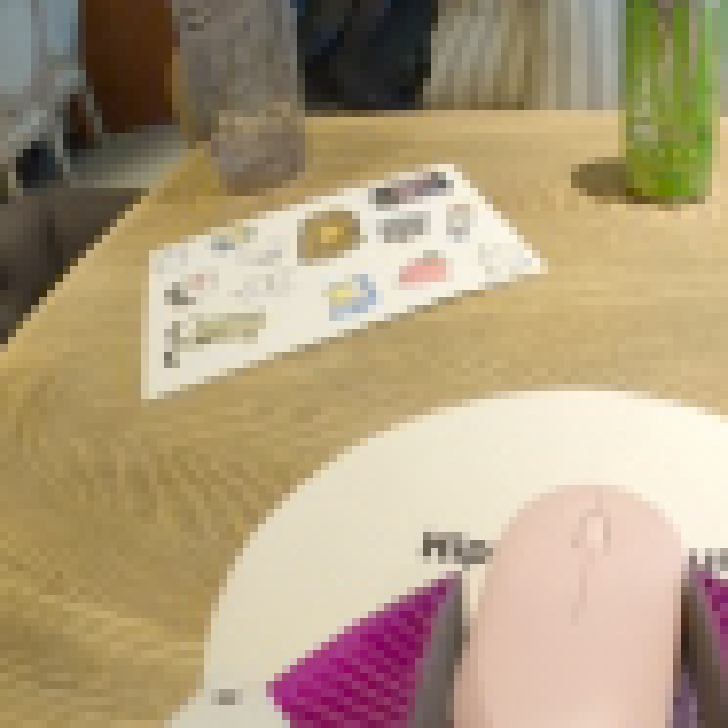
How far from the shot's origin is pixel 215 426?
0.986 ft

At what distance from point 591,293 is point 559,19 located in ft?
3.132

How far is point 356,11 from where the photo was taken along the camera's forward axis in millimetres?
1228

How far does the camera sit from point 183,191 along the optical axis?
510 millimetres

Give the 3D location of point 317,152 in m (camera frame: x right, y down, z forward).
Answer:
(-0.042, -0.161, 0.516)

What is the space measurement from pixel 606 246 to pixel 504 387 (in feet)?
0.395

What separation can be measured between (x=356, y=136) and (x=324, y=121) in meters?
0.056

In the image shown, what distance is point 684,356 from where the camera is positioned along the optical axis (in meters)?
0.271

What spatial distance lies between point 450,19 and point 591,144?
0.950m

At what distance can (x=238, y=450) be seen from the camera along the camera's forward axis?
28.6 centimetres

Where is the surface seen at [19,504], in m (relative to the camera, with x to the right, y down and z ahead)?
(-0.169, 0.067, 0.288)

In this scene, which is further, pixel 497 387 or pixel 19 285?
pixel 19 285

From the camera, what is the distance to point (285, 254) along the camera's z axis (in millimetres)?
400

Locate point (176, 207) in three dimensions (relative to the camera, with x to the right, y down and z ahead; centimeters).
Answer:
(-14.5, -11.2, 49.1)

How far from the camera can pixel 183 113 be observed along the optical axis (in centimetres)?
120.1

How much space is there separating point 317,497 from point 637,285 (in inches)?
7.31

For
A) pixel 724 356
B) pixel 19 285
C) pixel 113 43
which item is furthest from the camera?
pixel 113 43

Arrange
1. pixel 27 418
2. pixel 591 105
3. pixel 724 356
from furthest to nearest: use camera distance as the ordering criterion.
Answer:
pixel 591 105 → pixel 27 418 → pixel 724 356

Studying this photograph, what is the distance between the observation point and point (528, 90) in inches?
41.83

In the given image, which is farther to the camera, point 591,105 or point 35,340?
point 591,105

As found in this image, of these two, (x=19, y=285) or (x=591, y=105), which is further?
(x=591, y=105)

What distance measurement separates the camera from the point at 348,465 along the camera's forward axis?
26.2 cm

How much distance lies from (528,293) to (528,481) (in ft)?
0.390
